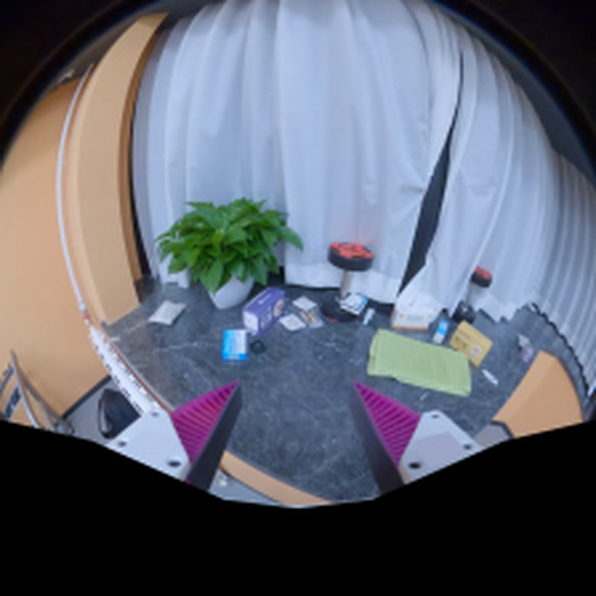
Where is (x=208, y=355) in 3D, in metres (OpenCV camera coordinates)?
(-0.278, 0.181, 0.673)

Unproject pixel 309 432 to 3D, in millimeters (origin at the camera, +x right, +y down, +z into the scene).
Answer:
(28, 327, 496)

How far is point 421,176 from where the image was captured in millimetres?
597

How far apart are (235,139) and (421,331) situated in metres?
1.043

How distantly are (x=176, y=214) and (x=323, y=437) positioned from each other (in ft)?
2.841

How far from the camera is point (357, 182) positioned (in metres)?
0.649

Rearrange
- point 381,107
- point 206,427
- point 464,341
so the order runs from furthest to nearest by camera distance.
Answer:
point 464,341 > point 381,107 > point 206,427

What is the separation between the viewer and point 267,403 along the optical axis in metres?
0.559

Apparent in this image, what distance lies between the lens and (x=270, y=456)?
1.418 ft

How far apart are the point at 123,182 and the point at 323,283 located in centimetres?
104.1

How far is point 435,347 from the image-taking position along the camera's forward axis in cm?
74.0

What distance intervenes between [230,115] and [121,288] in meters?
0.769

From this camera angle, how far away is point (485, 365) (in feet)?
2.223

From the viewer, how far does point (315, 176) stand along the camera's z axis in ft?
2.218

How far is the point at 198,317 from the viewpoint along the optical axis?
81.2 centimetres

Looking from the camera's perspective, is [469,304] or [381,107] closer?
[381,107]

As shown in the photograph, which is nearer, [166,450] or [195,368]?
[166,450]

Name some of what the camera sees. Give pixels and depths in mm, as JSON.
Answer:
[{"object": "red-topped stand", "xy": [352, 262], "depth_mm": 737}, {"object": "dark grey speckled table", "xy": [299, 400], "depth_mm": 575}, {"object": "potted green plant", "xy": [230, 248], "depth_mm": 657}, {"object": "dark bottle", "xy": [480, 278], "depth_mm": 783}, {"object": "light green towel", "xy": [416, 363], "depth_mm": 675}, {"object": "yellow packet", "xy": [469, 339], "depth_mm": 702}]
